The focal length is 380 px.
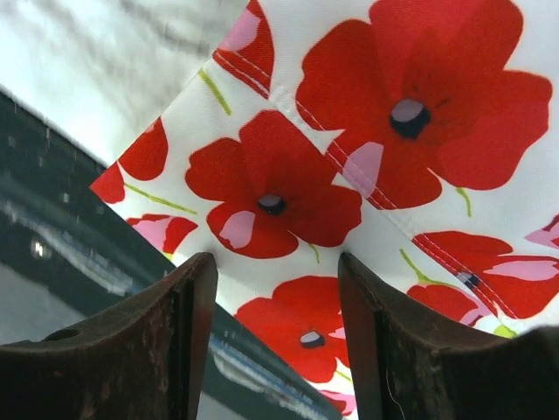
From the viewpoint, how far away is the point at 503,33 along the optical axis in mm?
90

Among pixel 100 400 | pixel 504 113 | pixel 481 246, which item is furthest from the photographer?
pixel 481 246

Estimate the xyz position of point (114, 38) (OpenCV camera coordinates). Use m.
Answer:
(-0.053, -0.055, 0.123)

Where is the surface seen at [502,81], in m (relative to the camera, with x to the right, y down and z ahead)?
(0.058, -0.033, 0.097)

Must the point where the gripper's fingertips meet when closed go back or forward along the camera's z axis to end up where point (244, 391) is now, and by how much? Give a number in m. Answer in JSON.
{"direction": "forward", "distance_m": 0.091}

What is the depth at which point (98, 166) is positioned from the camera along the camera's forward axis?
162mm

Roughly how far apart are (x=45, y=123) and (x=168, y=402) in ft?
0.410

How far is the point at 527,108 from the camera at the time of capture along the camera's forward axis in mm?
99

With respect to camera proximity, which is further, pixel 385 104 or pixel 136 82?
pixel 136 82

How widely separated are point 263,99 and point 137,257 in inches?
4.58

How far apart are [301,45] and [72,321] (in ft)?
0.782

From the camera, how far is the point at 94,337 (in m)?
0.069

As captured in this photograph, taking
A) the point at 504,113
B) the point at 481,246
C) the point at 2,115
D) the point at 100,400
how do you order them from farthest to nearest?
1. the point at 2,115
2. the point at 481,246
3. the point at 504,113
4. the point at 100,400

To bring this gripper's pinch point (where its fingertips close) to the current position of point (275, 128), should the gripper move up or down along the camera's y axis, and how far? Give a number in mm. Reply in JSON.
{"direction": "up", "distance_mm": 45}

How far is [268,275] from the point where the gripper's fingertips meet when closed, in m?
0.010

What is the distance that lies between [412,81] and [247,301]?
0.362 ft

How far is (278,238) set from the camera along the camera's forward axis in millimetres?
145

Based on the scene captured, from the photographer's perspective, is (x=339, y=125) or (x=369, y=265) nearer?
(x=339, y=125)

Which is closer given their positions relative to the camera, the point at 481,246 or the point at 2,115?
the point at 481,246

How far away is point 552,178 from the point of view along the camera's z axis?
0.353 feet

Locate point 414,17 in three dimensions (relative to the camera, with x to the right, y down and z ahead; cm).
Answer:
(3.4, -4.8, 9.3)

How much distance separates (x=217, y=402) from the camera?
0.263 m

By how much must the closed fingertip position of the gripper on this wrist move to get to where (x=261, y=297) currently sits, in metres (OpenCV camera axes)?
(-0.006, 0.018, 0.014)

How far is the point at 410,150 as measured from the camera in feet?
0.374

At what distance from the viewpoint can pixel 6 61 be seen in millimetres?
142

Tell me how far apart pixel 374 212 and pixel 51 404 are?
0.103 m
